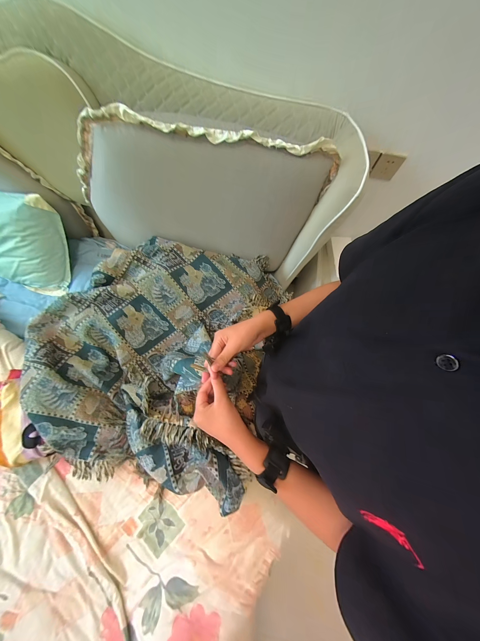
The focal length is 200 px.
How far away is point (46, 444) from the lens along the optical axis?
1.916ft

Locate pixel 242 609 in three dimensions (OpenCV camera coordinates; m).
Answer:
(0.006, 0.762, 0.533)

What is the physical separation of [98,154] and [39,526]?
1.124 meters

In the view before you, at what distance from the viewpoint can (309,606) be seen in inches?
38.70

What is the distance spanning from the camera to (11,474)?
64.3 cm

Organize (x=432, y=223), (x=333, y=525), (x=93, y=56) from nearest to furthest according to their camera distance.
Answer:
(x=432, y=223) → (x=333, y=525) → (x=93, y=56)

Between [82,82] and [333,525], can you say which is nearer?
[333,525]

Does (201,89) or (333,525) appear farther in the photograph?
(201,89)

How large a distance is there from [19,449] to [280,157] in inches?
43.30

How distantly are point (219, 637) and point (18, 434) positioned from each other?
2.520 ft

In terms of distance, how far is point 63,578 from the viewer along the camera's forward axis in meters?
0.568

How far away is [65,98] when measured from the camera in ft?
1.671

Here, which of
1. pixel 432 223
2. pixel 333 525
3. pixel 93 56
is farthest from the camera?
pixel 93 56

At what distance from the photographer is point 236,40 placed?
49.3 centimetres

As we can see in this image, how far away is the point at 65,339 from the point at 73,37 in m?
0.844

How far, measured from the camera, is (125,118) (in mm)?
501

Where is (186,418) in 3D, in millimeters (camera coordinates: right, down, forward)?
(-169, 307, 634)

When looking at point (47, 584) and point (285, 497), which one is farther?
point (47, 584)

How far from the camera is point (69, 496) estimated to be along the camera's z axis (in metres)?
0.606

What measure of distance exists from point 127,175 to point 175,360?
1.954 ft

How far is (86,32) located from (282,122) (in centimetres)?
54.0

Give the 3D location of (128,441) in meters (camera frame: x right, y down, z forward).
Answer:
(-0.342, 0.371, 0.616)

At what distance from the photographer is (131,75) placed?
55.5 centimetres
